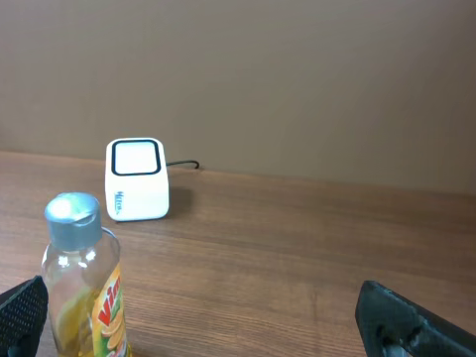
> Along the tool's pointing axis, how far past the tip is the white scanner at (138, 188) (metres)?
0.333 metres
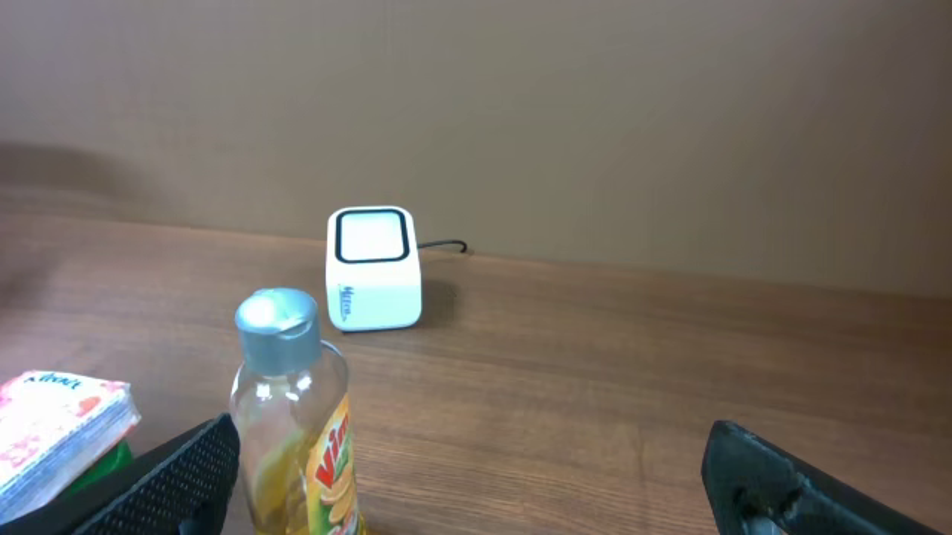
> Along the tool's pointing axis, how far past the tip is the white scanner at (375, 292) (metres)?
0.332 metres
